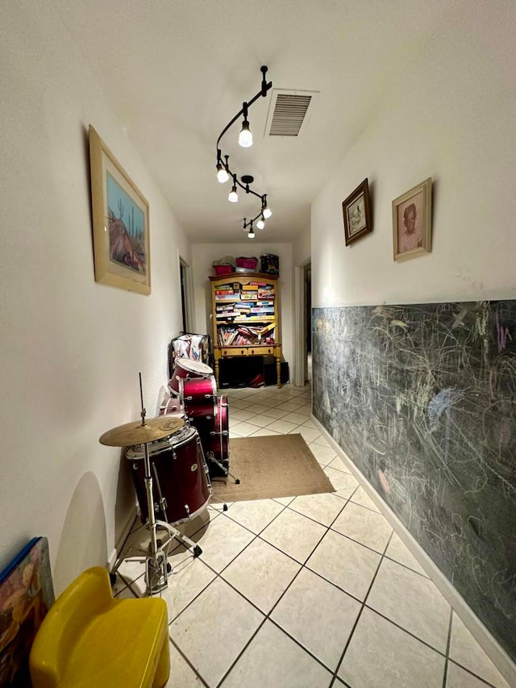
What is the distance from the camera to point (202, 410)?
1.98m

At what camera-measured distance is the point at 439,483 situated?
1.21 m

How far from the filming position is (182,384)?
2098mm

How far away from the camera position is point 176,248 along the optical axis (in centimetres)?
325

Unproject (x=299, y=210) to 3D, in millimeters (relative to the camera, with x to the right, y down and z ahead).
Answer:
(517, -1655, 3205)

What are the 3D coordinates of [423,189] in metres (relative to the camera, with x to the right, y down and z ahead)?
(0.79, -0.73, 1.23)

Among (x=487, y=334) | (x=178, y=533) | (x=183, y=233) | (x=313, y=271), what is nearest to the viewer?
(x=487, y=334)

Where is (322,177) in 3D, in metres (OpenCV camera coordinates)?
(0.59, -1.54, 2.38)

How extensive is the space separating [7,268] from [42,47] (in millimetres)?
846

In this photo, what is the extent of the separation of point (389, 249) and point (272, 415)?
7.94 ft

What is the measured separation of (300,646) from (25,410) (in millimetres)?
1359

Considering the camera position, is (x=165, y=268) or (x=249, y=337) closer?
(x=165, y=268)

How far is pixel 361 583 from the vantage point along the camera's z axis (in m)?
1.26

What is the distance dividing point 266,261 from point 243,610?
14.1ft

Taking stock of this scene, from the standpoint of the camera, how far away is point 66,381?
101 centimetres

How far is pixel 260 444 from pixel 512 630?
75.5 inches

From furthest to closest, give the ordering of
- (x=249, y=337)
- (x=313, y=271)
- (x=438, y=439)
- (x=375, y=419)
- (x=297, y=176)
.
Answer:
1. (x=249, y=337)
2. (x=313, y=271)
3. (x=297, y=176)
4. (x=375, y=419)
5. (x=438, y=439)

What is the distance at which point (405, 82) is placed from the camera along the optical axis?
1316 mm

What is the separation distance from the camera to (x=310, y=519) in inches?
65.4

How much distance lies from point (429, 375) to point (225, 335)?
11.7 ft

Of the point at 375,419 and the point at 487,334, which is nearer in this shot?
the point at 487,334

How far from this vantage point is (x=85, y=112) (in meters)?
1.20

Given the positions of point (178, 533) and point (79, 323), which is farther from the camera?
point (178, 533)
